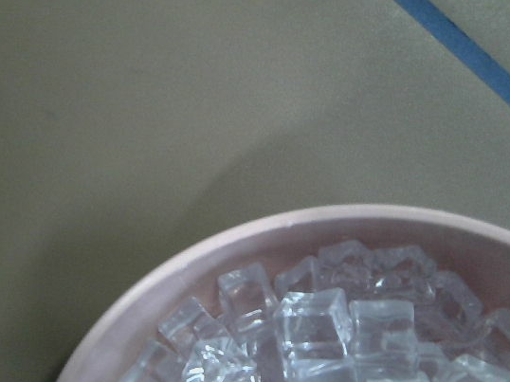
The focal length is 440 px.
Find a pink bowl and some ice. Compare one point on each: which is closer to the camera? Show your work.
Pink bowl: at (192, 260), depth: about 12.3 cm
Ice: at (325, 351), depth: about 16.3 cm
Depths: 12.3 < 16.3
Closer to the camera: pink bowl
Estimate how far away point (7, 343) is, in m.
0.235
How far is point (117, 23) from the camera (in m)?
0.215
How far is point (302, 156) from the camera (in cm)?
21.3
